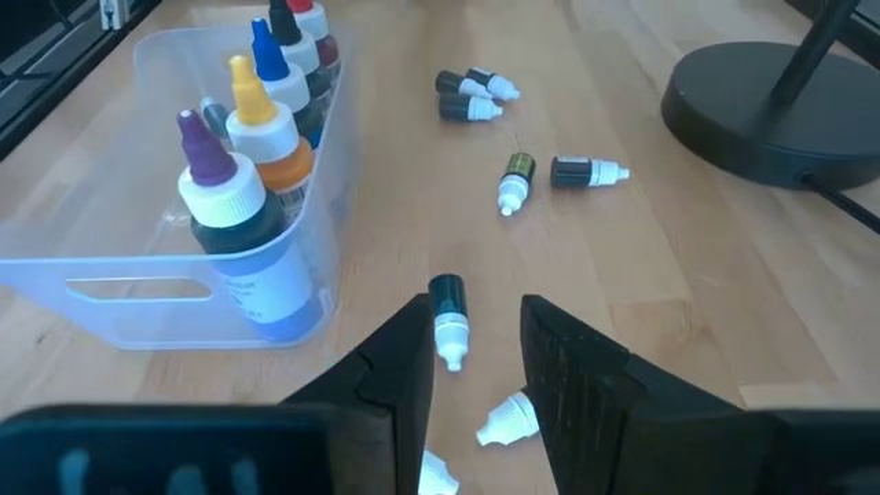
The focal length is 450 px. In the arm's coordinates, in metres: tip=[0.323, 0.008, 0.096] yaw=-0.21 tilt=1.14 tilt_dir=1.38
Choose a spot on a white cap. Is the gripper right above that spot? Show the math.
White cap: at (512, 425)
Where the gripper would land: (475, 470)
Error right in the picture: about 0.016 m
Error up in the picture: about 0.013 m
Picture right, in the arm's axes = (cos(yaw), sin(yaw)) = (cos(-0.21), sin(-0.21)) = (0.978, -0.208)
Picture up, in the arm's axes = (-sin(yaw), cos(yaw)) = (0.208, 0.978)
Move = error right * picture right + error up * picture up = 0.016 * (0.978, -0.208) + 0.013 * (0.208, 0.978) = (0.018, 0.009) m
New position = tip + move = (0.323, 0.008) + (0.018, 0.009) = (0.341, 0.017) m
Length of the move = sqrt(0.018^2 + 0.009^2) = 0.02012 m
Lined up (within 0.02 m)? 0.02012 >= 0.02, so no
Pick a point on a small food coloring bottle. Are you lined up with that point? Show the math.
Small food coloring bottle: at (514, 184)
Where the gripper would land: (475, 470)
Error right in the picture: about 0.033 m
Error up in the picture: about 0.157 m
Picture right, in the arm's axes = (cos(yaw), sin(yaw)) = (cos(-0.21), sin(-0.21)) = (0.978, -0.208)
Picture up, in the arm's axes = (-sin(yaw), cos(yaw)) = (0.208, 0.978)
Move = error right * picture right + error up * picture up = 0.033 * (0.978, -0.208) + 0.157 * (0.208, 0.978) = (0.065, 0.147) m
New position = tip + move = (0.323, 0.008) + (0.065, 0.147) = (0.388, 0.155) m
Length of the move = sqrt(0.065^2 + 0.147^2) = 0.161 m
Lined up (within 0.02 m)? 0.161 >= 0.02, so no
